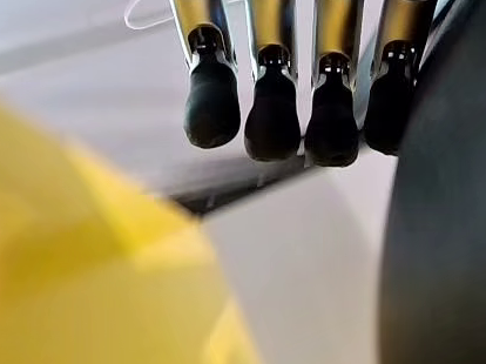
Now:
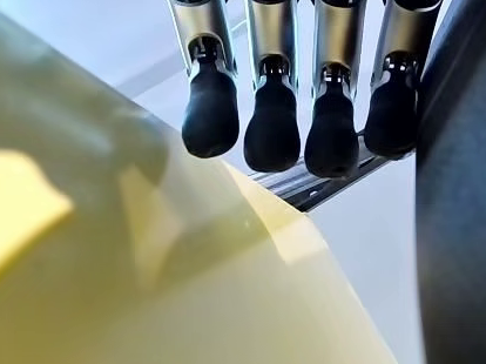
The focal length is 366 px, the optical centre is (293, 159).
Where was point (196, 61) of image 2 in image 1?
on the gripper
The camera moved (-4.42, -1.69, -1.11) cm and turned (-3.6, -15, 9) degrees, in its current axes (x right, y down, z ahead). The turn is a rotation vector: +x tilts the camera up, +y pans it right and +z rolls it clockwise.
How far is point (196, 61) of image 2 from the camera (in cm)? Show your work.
In image 1: it moves with the camera, so can't triangulate
Depth by eye ≈ 10.9 cm
